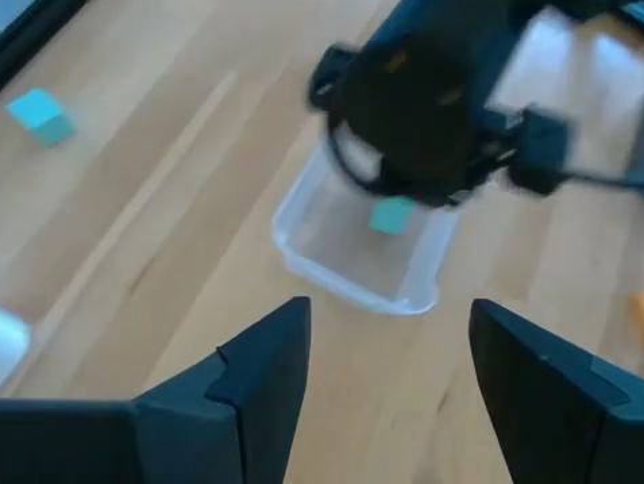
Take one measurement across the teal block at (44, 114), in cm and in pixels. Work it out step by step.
True size ≈ 3.3 cm
Edge pixels: (28, 130), (57, 102)
Size in the image = √((57 - 28)² + (130 - 102)²) = 40 px
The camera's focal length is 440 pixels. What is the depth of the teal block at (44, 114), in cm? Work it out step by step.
Distance = focal length × true size / size in the image = 440 × 3.3 / 40 = 36.3 cm
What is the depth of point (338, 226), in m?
0.422
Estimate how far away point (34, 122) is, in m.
0.356
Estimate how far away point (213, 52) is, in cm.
44.4
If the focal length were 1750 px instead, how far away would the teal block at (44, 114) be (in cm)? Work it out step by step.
Distance = focal length × true size / size in the image = 1750 × 3.3 / 40 = 144.4 cm
